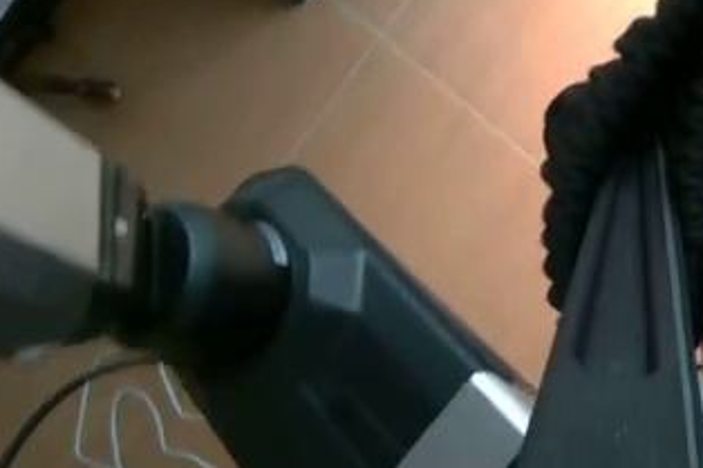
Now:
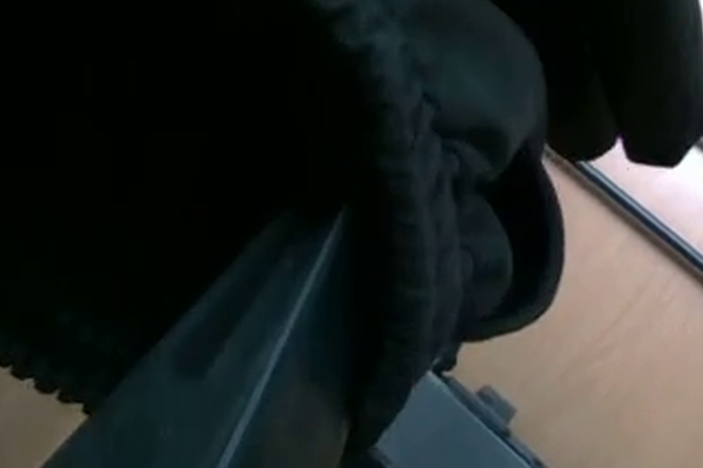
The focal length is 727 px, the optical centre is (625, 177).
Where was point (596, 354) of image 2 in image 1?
out of view
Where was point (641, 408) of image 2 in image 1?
out of view
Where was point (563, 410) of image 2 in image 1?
out of view
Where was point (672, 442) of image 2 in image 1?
out of view
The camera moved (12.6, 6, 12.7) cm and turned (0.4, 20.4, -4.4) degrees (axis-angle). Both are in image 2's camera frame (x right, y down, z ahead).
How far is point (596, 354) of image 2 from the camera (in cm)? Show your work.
In image 1: out of view, so can't triangulate
Depth by eye ~ 105.5 cm
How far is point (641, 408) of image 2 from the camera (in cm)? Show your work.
In image 1: out of view, so can't triangulate
Depth by eye ~ 103.3 cm
